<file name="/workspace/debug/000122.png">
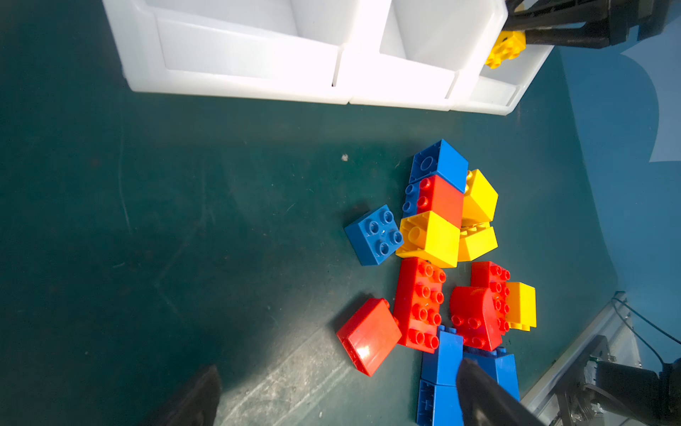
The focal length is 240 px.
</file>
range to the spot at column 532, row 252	32.6 cm
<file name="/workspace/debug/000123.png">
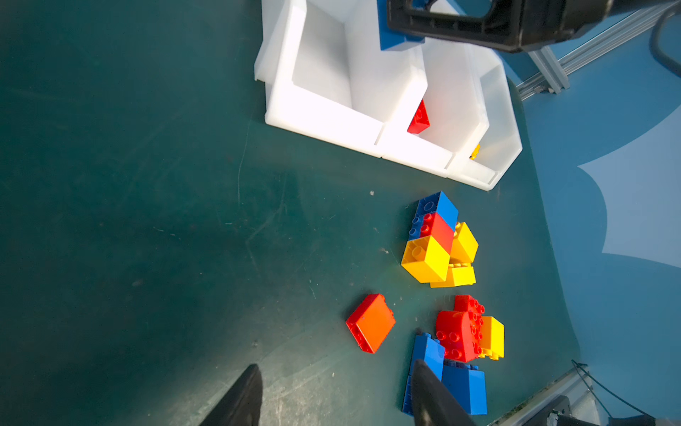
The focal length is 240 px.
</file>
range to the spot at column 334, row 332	20.0 cm
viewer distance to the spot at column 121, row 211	13.7 cm
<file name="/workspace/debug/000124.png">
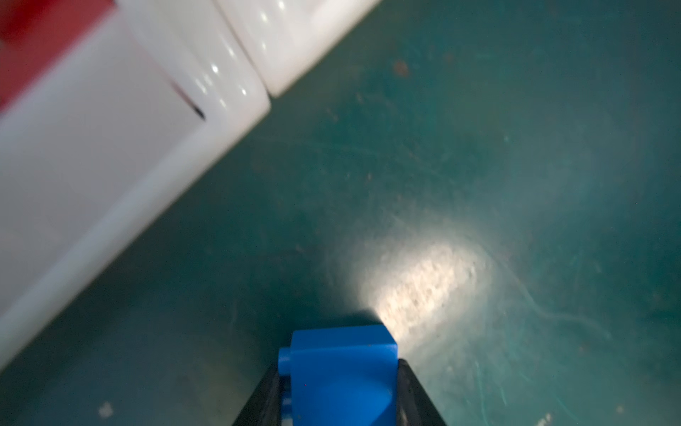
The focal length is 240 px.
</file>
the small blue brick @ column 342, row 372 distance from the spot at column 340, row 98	9.2 cm
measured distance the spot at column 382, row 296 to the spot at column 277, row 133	7.3 cm
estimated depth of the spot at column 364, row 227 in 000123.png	23.9 cm
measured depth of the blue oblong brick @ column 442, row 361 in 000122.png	19.6 cm
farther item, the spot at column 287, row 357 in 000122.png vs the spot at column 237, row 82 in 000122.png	The spot at column 287, row 357 in 000122.png
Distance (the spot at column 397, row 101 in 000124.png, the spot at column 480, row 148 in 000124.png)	3.9 cm
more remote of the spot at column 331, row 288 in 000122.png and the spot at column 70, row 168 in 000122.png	The spot at column 331, row 288 in 000122.png
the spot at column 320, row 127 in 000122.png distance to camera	18.0 cm
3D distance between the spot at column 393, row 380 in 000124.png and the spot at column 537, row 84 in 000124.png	12.2 cm
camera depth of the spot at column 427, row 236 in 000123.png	25.1 cm
